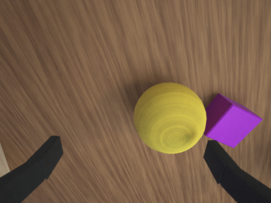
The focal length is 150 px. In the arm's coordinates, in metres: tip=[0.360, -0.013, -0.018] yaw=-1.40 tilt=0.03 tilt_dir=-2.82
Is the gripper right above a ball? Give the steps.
Ball: pixel (170, 118)
Going straight down, the gripper lands at: (134, 118)
Gap right in the image ~ 0.027 m
Gap up in the image ~ 0.016 m
Image right, in the arm's axes = (cos(yaw), sin(yaw)) = (cos(-1.40), sin(-1.40)) = (0.170, -0.985)
Image up, in the arm's axes = (-sin(yaw), cos(yaw)) = (0.985, 0.170)
Move = gap right * image right + gap up * image up = 0.027 * (0.170, -0.985) + 0.016 * (0.985, 0.170) = (0.020, -0.024) m
Target = tip + move = (0.360, -0.013) + (0.020, -0.024) = (0.380, -0.037) m
Length of the move = sqrt(0.020**2 + (-0.024)**2) = 0.031 m
Lined up (within 0.02 m)? 0.031 >= 0.02, so no
